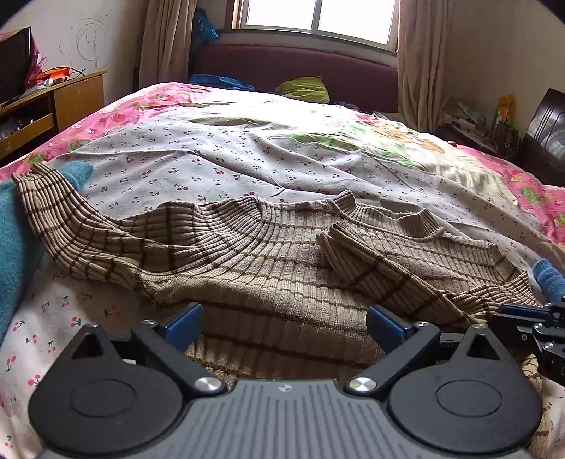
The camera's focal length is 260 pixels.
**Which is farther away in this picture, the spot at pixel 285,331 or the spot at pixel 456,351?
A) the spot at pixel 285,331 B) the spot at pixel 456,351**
A

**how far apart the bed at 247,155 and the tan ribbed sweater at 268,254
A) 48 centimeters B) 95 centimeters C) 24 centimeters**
C

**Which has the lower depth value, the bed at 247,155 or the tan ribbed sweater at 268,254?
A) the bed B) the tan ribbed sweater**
B

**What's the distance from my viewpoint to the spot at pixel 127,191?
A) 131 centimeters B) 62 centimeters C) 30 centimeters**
C

